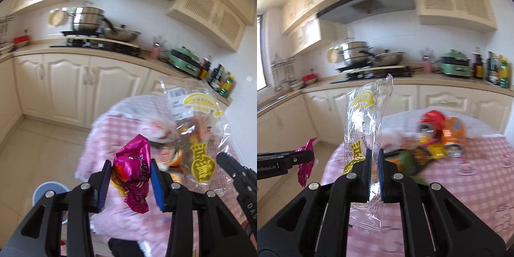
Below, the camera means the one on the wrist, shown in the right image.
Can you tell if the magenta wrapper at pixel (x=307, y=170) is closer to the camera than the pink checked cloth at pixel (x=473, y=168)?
Yes.

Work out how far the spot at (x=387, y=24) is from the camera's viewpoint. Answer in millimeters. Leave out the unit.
993

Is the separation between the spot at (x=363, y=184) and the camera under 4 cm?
No.

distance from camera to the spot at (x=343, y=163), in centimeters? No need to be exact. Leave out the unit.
29

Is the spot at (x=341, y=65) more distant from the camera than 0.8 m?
Yes.

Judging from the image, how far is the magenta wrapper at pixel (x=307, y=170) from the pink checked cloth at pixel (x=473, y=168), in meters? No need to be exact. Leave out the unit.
0.34

